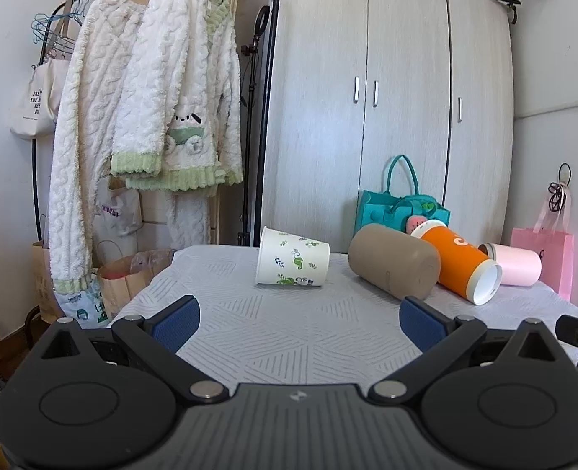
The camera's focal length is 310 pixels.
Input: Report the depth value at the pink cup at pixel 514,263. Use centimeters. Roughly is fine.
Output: Close to 38 cm.
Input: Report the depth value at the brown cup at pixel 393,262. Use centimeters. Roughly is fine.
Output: Close to 33 cm.
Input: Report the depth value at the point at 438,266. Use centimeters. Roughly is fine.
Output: Close to 33 cm.
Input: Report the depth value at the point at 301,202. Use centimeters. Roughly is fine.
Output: Close to 108 cm.
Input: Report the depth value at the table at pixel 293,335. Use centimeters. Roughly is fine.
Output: Close to 27 cm.
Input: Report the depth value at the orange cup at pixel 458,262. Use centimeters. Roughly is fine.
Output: Close to 35 cm.
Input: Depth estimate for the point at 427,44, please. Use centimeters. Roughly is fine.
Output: The depth is 94 cm.
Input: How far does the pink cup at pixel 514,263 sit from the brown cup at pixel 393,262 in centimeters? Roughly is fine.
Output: Roughly 23 cm.
